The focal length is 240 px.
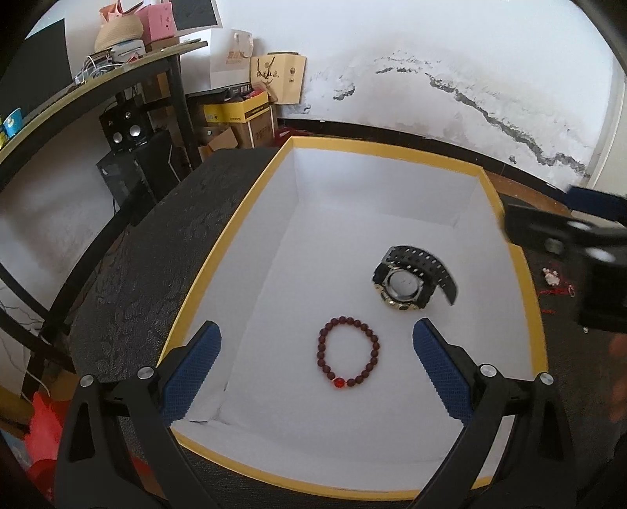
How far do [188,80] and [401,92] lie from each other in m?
1.195

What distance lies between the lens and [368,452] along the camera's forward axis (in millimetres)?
148

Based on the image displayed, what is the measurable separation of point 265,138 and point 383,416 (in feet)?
4.674

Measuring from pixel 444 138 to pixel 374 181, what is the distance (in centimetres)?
140.3

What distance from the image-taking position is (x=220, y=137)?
0.957 m

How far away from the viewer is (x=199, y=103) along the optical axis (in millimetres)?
882

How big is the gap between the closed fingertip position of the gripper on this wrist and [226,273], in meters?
0.083

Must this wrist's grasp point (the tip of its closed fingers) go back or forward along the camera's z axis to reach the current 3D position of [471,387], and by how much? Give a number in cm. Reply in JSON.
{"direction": "back", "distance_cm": 7.3}

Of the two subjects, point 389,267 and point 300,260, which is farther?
point 300,260

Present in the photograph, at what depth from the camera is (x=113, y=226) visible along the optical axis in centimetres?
90.7

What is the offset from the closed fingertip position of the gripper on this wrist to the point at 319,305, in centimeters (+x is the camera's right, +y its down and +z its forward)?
(0.6, 1.8, 11.1)

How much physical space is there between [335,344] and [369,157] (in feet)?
0.685

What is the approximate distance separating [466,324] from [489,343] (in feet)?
0.157

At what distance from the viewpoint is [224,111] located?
1.010 m

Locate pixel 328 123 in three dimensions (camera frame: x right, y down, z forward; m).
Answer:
(0.096, -0.876, 1.443)

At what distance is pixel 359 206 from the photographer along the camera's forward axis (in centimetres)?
32.2

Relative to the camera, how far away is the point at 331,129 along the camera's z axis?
4.825ft

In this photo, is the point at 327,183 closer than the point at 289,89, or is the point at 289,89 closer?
the point at 327,183

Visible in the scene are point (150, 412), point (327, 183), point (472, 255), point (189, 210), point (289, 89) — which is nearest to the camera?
point (150, 412)

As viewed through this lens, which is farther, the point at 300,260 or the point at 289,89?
the point at 289,89

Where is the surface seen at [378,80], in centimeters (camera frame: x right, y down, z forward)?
(38.6, -103.9, 112.6)

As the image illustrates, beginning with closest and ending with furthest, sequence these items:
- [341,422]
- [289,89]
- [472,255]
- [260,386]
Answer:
[341,422] → [260,386] → [472,255] → [289,89]

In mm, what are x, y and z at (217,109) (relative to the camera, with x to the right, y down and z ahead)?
(-503, -748, 1013)

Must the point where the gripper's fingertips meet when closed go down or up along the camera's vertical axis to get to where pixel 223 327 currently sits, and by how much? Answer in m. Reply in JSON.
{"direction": "down", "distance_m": 0.025}

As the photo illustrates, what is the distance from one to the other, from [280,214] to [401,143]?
1440 mm

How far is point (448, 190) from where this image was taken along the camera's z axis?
261mm

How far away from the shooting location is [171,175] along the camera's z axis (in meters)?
0.850
